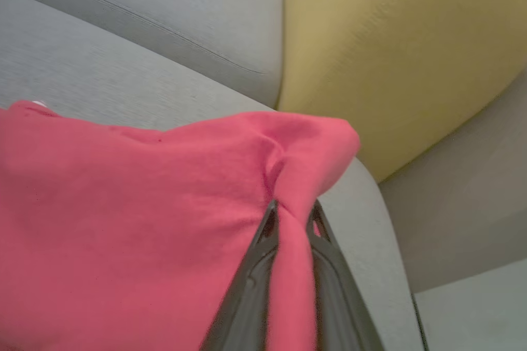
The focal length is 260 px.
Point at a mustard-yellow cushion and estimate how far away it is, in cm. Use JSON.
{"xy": [407, 46], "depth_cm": 36.3}
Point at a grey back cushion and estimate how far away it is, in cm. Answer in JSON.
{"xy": [203, 19], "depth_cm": 43.3}
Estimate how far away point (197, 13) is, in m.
0.43
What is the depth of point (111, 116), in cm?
21.2
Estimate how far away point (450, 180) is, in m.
0.50
